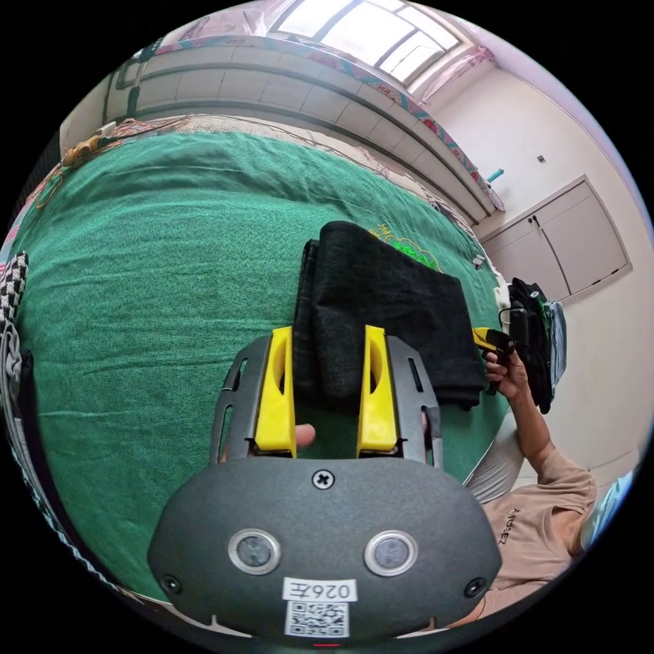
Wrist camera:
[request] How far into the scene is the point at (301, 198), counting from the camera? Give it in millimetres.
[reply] Its depth is about 267 mm.
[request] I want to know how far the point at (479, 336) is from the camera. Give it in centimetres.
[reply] It's 33.4 cm away.
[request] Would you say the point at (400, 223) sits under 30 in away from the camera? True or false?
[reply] True
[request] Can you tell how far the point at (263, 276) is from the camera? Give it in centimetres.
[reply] Estimated at 18.7 cm.
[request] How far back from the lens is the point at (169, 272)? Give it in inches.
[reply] It's 5.7 in away.
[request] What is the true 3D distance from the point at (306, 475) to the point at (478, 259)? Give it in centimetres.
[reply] Roughly 93.9 cm in a straight line.
